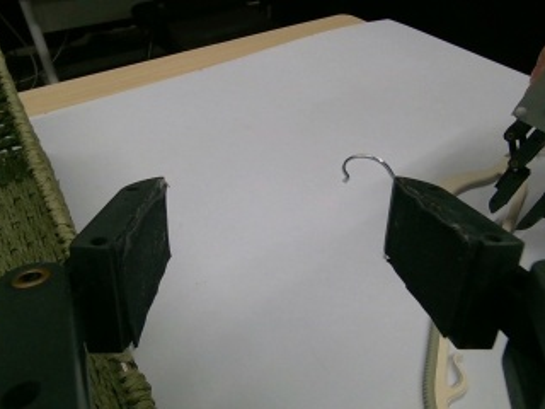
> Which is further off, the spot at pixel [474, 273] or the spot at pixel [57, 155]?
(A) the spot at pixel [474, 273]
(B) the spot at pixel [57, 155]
(B) the spot at pixel [57, 155]
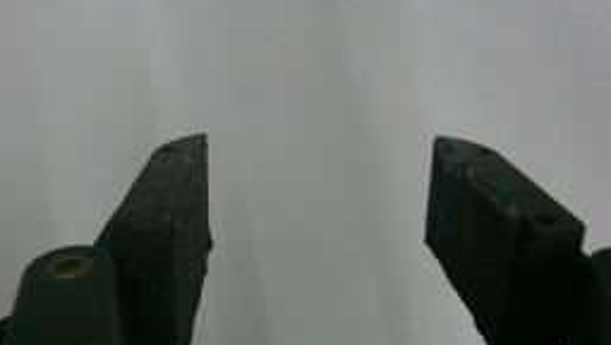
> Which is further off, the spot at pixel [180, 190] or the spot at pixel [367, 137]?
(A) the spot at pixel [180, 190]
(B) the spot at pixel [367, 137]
(B) the spot at pixel [367, 137]
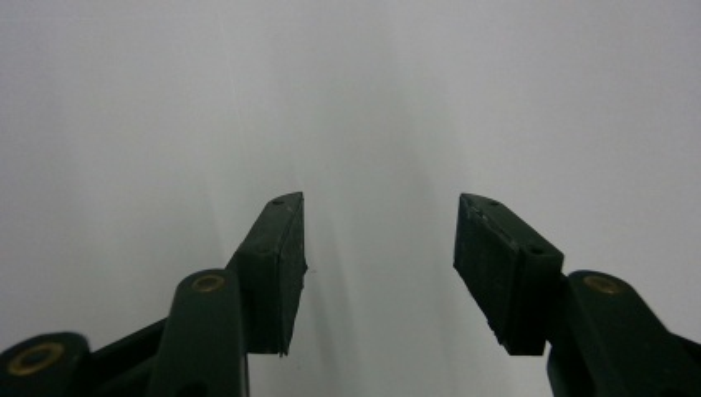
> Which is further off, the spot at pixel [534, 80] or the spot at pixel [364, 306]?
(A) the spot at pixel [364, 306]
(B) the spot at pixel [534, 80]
(B) the spot at pixel [534, 80]
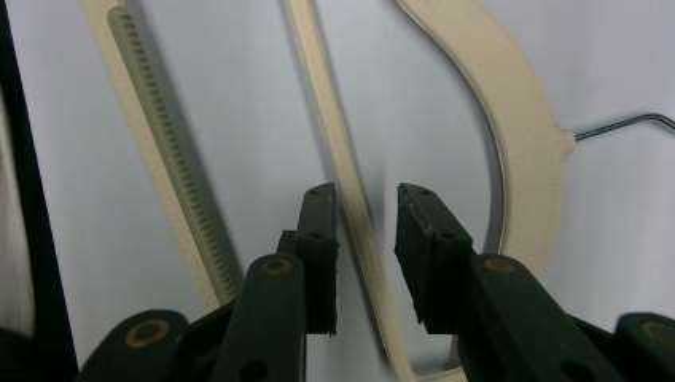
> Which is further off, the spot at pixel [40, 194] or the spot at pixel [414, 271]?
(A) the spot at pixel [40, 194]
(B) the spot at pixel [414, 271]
(A) the spot at pixel [40, 194]
